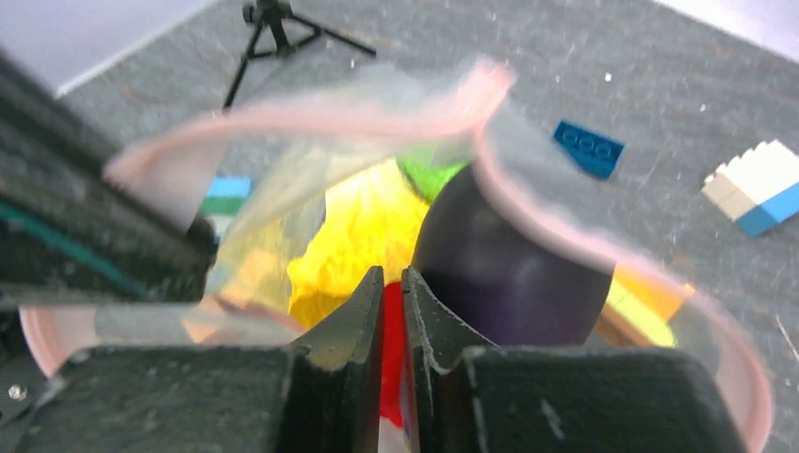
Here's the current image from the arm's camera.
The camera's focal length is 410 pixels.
The wrinkled purple fruit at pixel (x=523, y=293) is to the right of the end effector, true?
Yes.
